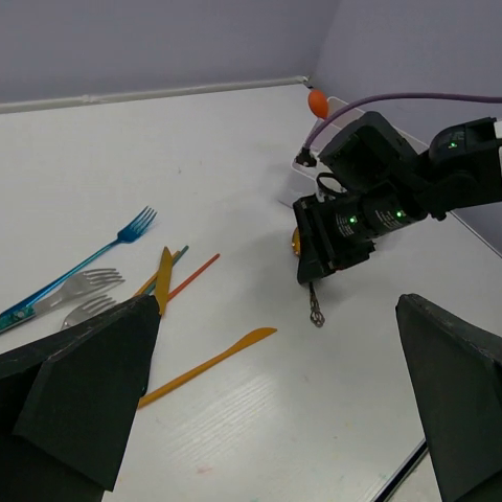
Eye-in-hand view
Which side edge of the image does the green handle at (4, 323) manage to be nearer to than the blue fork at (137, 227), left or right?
Left.
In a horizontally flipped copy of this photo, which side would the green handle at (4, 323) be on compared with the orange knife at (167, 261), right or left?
Right.
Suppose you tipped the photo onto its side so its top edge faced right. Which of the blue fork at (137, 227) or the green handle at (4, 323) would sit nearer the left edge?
The green handle.
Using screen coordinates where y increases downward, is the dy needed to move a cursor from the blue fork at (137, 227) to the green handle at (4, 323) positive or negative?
Positive.
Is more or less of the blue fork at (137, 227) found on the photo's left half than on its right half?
More.
